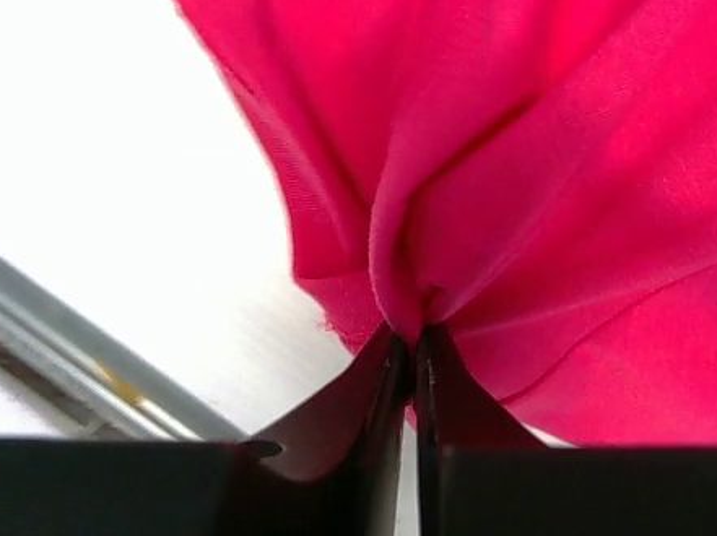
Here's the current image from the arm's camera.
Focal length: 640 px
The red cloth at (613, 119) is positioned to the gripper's right.
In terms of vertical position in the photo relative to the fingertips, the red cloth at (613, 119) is further up.
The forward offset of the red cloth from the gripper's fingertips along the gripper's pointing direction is 0.03 m.
